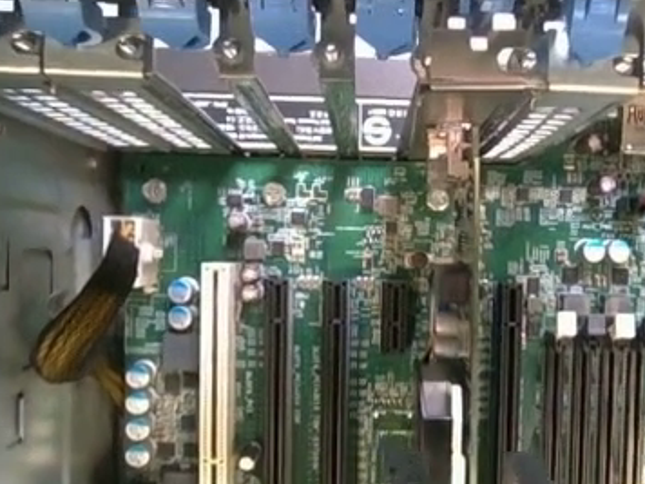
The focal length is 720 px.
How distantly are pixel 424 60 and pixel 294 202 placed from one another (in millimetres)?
119

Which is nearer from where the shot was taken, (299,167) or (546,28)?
(546,28)

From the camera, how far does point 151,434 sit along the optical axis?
0.256m

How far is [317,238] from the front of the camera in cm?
25.7

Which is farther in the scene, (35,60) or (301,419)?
(301,419)

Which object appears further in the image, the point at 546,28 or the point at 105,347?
the point at 105,347

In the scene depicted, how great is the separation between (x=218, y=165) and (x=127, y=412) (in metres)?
0.091

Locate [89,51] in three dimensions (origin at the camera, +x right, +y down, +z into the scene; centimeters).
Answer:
(-4.5, -3.7, 14.9)

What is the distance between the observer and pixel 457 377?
18.6cm

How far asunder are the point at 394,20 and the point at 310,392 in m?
0.153

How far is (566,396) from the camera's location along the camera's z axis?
247 mm

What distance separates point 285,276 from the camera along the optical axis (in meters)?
0.258

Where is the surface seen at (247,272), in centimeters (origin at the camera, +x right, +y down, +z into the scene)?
(-2.5, 1.1, 25.0)

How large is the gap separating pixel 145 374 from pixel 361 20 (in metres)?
0.160

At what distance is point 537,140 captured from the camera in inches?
7.87

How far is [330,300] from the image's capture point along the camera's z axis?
0.816ft

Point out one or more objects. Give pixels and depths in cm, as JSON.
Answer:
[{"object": "blue clips", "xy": [279, 15], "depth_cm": 13.6}]

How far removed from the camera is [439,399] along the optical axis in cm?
18.3
